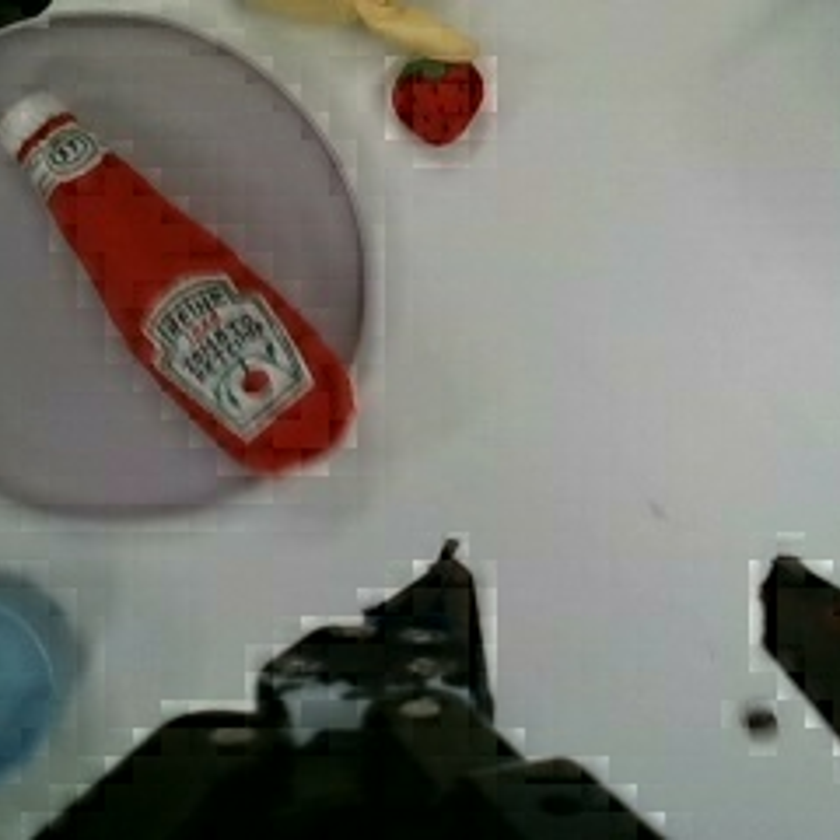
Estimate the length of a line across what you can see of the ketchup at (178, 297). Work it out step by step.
True span ≈ 21.4 cm
Edges: (4, 123), (328, 447)
Span in pixels = √((328 − 4)² + (447 − 123)²) = 458 px
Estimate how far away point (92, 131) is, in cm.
51.7
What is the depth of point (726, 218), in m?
0.545
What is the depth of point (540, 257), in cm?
53.9
